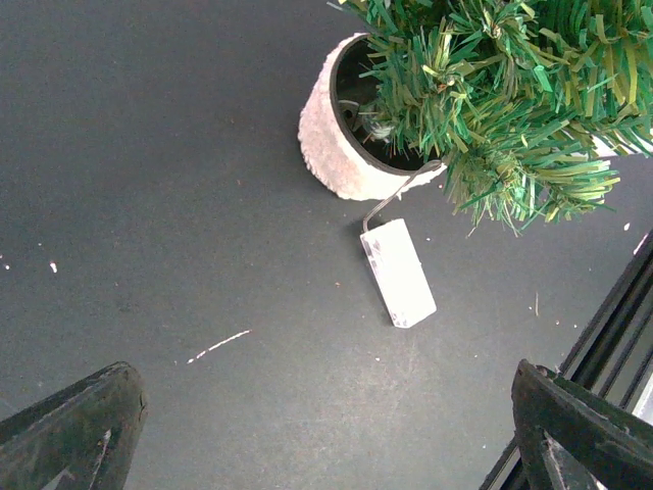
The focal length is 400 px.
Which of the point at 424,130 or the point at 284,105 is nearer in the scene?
the point at 424,130

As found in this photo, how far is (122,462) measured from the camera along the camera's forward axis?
0.086 metres

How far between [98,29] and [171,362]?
21.5 centimetres

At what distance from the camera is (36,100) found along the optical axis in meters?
0.232

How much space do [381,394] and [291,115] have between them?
217 millimetres

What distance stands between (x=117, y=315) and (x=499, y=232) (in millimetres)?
320

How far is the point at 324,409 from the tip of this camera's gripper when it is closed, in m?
0.193

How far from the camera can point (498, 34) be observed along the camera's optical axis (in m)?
0.109

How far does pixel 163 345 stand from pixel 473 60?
0.711 ft

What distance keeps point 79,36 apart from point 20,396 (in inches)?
8.39

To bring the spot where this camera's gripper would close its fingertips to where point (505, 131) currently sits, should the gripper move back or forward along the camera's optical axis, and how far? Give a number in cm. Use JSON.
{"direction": "forward", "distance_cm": 4.3}

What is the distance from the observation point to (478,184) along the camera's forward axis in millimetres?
146

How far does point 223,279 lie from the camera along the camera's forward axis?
25.9cm

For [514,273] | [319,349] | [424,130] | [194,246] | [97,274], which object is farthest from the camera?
[514,273]

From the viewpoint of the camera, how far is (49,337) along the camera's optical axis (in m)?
0.215

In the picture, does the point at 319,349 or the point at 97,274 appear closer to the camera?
the point at 97,274

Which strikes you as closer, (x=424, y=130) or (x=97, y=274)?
(x=424, y=130)

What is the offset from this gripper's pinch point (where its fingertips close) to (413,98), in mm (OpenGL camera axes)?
(30, 86, -45)

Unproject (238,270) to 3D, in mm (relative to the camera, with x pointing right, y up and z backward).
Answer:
(-59, -14, -264)

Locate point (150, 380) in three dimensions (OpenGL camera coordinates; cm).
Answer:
(-10.3, -7.7, -23.1)

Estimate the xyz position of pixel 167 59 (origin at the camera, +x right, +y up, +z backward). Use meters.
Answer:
(-0.108, 0.127, -0.269)

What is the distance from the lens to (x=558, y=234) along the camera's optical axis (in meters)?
0.409

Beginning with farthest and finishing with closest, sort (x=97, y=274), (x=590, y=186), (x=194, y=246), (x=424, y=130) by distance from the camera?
(x=194, y=246)
(x=97, y=274)
(x=590, y=186)
(x=424, y=130)

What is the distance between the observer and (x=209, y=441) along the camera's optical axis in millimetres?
239

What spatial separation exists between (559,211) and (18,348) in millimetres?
281

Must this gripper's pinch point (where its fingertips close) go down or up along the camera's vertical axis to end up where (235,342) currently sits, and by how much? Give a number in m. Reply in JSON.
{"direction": "down", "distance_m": 0.027}

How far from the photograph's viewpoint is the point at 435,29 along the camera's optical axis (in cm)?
11.9
